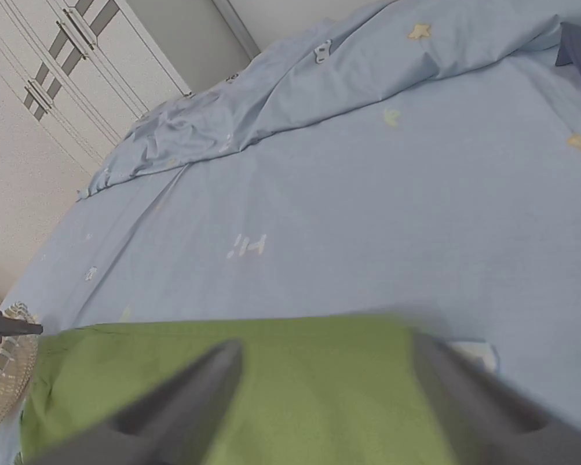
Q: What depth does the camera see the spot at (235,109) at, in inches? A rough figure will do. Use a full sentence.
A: The spot at (235,109) appears at a camera distance of 21 in.
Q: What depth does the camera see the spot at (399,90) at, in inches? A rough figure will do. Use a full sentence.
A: The spot at (399,90) appears at a camera distance of 14 in.
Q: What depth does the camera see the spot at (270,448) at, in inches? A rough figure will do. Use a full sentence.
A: The spot at (270,448) appears at a camera distance of 6 in.
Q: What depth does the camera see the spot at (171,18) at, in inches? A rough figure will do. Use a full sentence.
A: The spot at (171,18) appears at a camera distance of 42 in.
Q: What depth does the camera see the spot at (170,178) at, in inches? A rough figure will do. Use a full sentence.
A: The spot at (170,178) appears at a camera distance of 24 in.
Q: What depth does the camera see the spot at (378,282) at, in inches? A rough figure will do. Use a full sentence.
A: The spot at (378,282) appears at a camera distance of 8 in.
